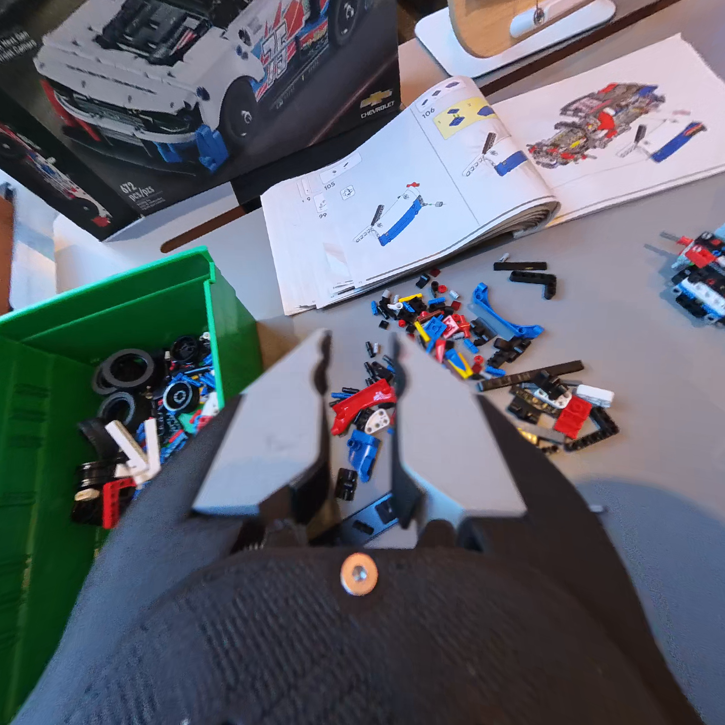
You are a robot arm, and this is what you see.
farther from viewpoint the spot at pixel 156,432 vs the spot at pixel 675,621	The spot at pixel 156,432
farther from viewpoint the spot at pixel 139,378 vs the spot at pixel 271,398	The spot at pixel 139,378
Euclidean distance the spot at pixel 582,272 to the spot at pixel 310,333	27.0 centimetres
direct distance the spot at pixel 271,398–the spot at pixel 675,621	30.0 centimetres
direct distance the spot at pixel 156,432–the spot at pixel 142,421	2.3 centimetres
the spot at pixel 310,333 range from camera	31.9 centimetres
